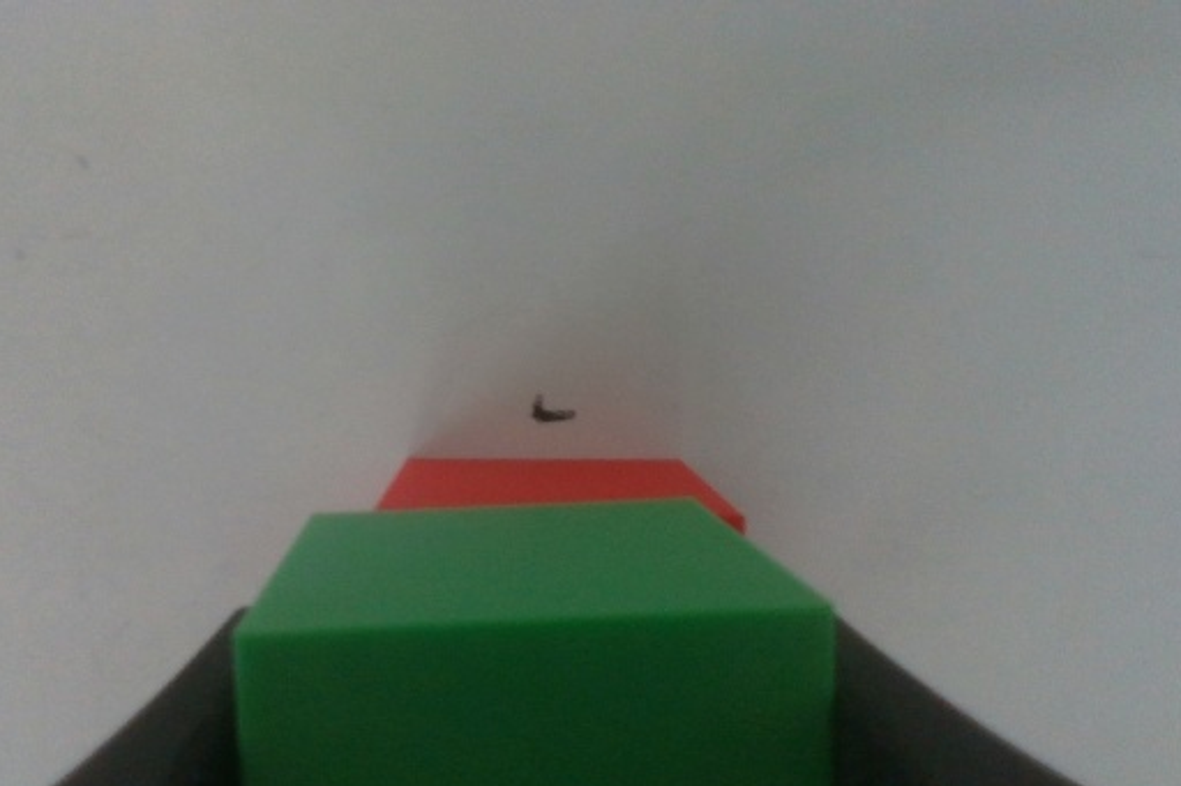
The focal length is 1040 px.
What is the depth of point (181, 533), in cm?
18.2
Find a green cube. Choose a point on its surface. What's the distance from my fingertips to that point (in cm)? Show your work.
Where the fingertips would meet: at (542, 670), depth ≈ 11.9 cm
Green cube: at (527, 667), depth ≈ 8.7 cm
Forward = object depth - fingertip depth = 8.7 - 11.9 = -3.2 cm
Right of the fingertips ≈ -0.2 cm
Down from the fingertips ≈ -0.8 cm
Total distance = √(forward² + right² + down²) = √((-3.2)² + (-0.2)² + (-0.8)²) = 3.3 cm
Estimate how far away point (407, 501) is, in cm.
16.8
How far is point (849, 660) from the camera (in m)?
0.10
